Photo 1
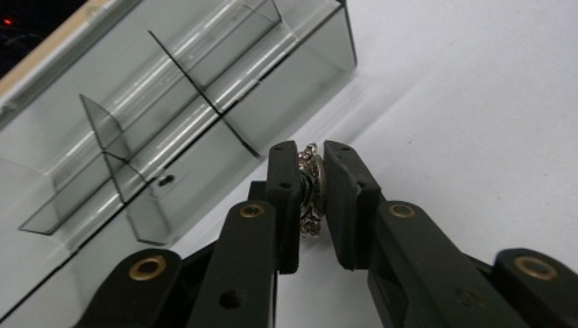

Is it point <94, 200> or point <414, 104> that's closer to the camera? point <414, 104>
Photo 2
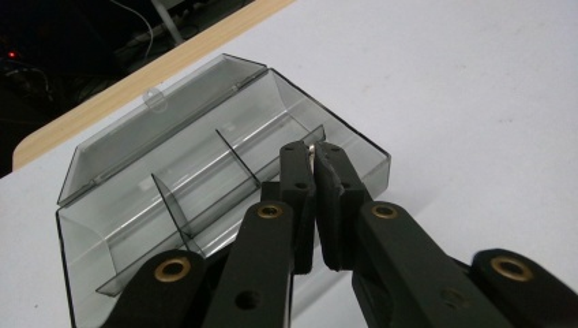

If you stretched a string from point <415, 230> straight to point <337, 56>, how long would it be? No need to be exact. 10 in
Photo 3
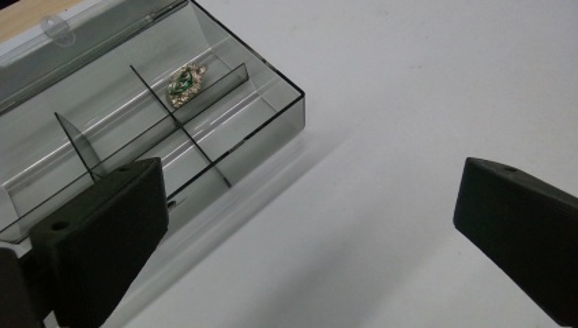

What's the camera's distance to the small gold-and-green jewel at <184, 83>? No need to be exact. 9 in
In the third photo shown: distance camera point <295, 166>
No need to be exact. 8 in
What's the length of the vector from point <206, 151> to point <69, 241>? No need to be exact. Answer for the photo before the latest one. 4 in
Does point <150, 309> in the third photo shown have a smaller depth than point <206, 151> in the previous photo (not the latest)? yep
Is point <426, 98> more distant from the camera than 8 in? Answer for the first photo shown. nope
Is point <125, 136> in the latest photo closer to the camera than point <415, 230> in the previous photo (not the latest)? nope
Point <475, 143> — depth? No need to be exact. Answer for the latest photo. 7 in
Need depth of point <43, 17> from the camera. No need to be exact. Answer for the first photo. 49 in
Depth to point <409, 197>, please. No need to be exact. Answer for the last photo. 7 in
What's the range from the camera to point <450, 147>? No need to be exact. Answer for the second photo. 8 in
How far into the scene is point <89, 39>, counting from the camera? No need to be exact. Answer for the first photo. 7 in
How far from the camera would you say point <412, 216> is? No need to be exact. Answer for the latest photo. 7 in
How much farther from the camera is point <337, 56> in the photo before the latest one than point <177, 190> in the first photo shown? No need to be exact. 7 in
